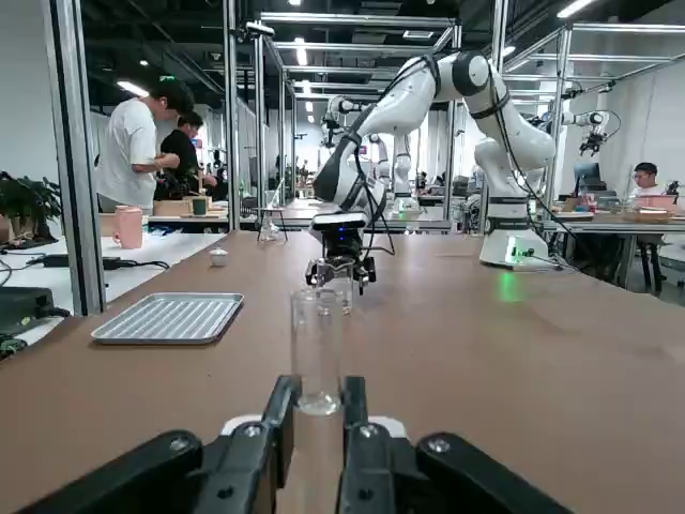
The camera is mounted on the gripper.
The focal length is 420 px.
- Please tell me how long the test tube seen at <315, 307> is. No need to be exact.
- My estimate is 0.04 m.
